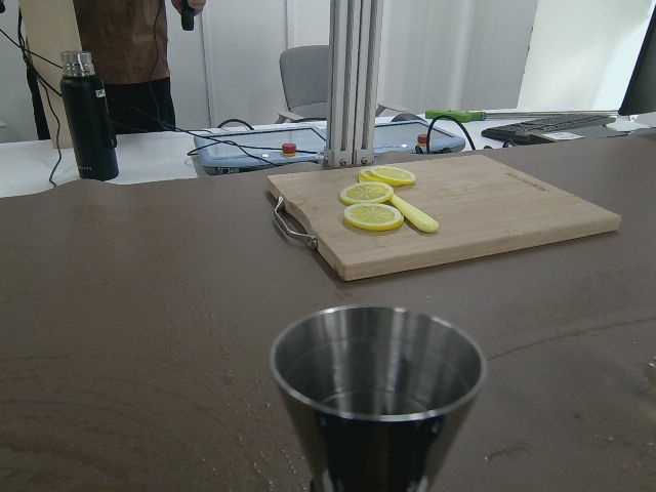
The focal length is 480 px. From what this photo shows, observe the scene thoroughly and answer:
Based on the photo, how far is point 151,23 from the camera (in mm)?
1391

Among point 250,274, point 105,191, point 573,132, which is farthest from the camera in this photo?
point 573,132

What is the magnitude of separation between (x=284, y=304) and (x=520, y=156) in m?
0.546

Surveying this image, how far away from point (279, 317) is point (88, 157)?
2.296 ft

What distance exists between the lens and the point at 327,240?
0.437 m

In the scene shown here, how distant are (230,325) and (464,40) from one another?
2.554 meters

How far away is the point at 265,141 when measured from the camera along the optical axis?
1.053 metres

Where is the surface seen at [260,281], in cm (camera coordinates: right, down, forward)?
(-5.8, 2.8, 40.5)

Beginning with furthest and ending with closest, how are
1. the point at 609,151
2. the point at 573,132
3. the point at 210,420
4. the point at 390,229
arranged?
1. the point at 573,132
2. the point at 609,151
3. the point at 390,229
4. the point at 210,420

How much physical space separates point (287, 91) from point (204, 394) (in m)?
2.024

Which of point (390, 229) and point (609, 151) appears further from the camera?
point (609, 151)

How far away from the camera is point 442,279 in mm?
417

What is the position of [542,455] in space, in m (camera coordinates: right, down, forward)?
(0.115, 0.112, 0.256)

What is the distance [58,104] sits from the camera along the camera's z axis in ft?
3.414

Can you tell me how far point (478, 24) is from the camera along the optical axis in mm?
2478

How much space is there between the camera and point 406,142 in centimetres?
107.8

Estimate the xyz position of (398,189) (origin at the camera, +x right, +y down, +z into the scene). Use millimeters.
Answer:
(82, -70, 561)

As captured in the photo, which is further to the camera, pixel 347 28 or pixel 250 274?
pixel 347 28

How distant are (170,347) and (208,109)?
92.75 inches

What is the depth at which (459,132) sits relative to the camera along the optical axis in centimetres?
131.4

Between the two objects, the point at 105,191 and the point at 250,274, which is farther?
the point at 105,191

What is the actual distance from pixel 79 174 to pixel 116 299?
67.6 centimetres

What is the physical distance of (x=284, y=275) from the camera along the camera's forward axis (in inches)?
16.33
